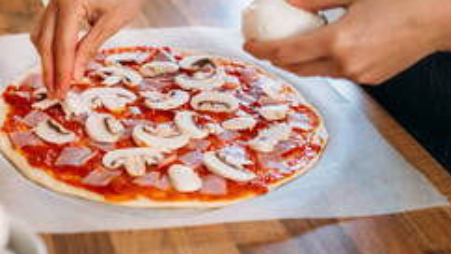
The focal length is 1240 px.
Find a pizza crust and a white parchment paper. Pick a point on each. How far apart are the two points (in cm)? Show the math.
Pizza crust: pixel (138, 202), depth ≈ 98.3 cm
White parchment paper: pixel (43, 210), depth ≈ 97.7 cm
Offset across the image ≈ 7.5 cm
Depth offset = 98.3 - 97.7 = 0.6 cm
Straight-line distance = √(offset across the image² + depth offset²) = √(7.5² + 0.6²) = 7.5 cm
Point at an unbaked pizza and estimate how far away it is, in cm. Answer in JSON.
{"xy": [161, 129], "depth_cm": 107.3}
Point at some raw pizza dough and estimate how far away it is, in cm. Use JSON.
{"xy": [217, 141], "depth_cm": 107.8}
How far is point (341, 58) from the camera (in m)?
0.948
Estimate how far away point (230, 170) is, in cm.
101.7
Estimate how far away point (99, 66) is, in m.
1.191
